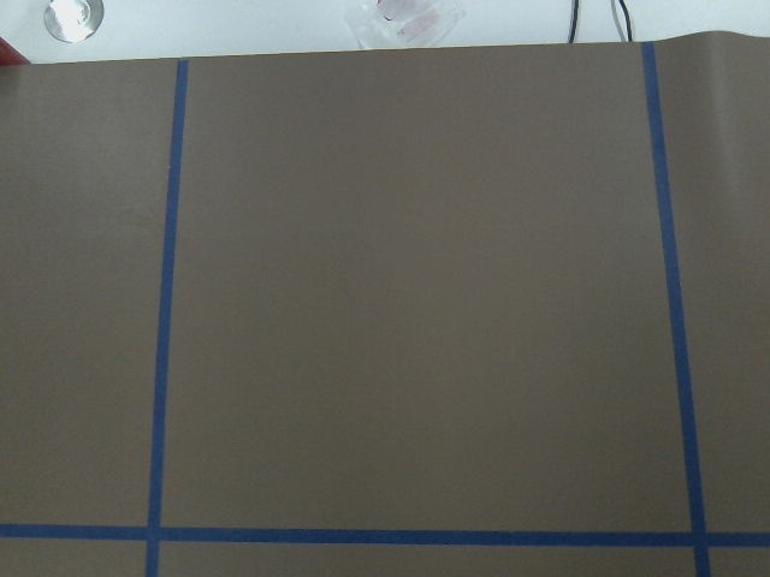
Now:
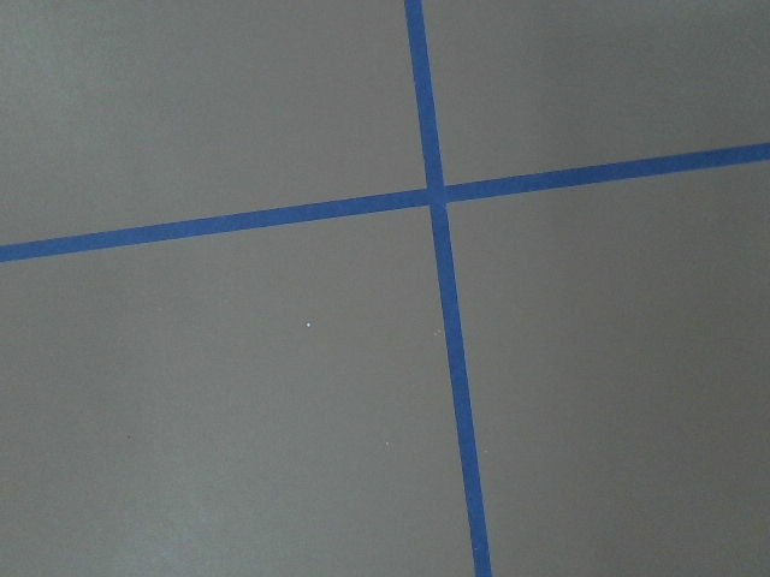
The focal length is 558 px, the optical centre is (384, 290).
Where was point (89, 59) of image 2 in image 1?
out of view
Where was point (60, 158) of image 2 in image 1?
out of view
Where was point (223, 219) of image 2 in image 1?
out of view
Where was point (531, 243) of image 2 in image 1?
out of view
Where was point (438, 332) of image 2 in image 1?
out of view
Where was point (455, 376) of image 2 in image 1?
out of view
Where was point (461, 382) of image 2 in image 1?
out of view
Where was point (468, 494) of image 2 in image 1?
out of view
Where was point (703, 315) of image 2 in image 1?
out of view
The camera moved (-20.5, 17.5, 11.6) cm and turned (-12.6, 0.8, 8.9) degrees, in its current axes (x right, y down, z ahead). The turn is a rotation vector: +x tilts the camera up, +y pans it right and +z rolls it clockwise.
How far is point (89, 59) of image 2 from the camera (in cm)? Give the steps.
Match in image 1: out of view, so can't triangulate
Depth ≈ 33.8 cm
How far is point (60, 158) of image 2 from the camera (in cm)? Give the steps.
Match in image 1: out of view, so can't triangulate
Depth ≈ 34.2 cm
